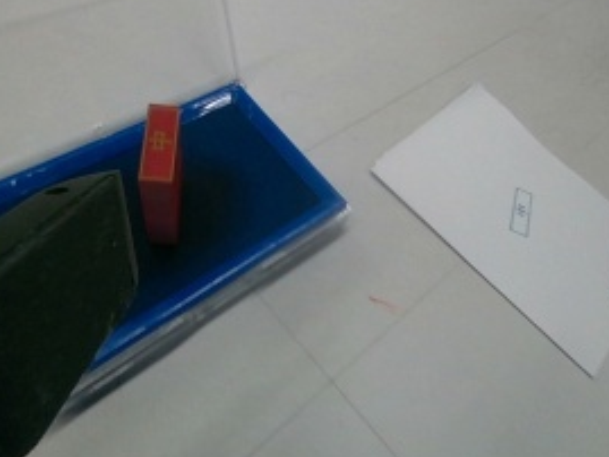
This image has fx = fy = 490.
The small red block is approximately 0.5 in in width.
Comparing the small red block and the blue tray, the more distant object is the blue tray.
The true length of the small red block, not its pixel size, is 2.0 in.
